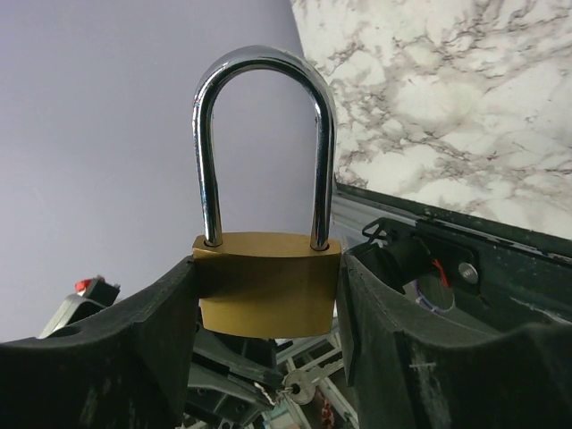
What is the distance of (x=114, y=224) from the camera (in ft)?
2.070

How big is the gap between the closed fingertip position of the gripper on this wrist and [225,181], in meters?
0.558

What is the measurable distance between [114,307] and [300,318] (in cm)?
7.5

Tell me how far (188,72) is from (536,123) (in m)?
0.536

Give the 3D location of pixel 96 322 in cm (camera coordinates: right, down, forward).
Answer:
(-4.5, 2.4, 8.1)

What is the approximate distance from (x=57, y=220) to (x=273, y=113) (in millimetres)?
434

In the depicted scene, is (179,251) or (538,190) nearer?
(538,190)

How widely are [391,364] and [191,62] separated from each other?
656 millimetres

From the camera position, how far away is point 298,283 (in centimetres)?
13.7

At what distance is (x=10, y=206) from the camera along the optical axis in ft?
1.859

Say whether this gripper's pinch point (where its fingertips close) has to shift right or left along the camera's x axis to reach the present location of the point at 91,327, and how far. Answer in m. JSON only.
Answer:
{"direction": "left", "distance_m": 0.038}

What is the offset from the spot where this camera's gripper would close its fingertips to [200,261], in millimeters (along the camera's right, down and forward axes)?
(-28, -2, -13)

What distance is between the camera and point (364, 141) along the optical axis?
0.568m

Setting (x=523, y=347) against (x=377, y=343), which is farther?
(x=377, y=343)

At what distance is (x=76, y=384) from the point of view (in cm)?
5.5

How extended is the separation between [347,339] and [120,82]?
61.6cm

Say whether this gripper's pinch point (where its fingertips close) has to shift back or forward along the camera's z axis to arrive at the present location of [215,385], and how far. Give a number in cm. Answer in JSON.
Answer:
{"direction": "forward", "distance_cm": 6.0}

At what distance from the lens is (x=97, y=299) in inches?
10.28

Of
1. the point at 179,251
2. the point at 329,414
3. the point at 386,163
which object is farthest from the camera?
the point at 329,414

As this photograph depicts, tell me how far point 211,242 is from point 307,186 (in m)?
0.627

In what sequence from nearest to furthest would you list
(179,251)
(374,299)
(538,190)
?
(374,299)
(538,190)
(179,251)

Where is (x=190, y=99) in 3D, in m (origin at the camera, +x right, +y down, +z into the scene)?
(-0.177, -0.212, 0.631)

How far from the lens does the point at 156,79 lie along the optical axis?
23.77 inches

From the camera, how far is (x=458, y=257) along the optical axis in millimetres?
461

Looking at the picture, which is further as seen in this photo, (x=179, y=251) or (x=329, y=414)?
(x=329, y=414)

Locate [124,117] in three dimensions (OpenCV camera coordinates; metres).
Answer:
(-0.282, -0.171, 0.599)

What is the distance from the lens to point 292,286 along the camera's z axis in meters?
0.137
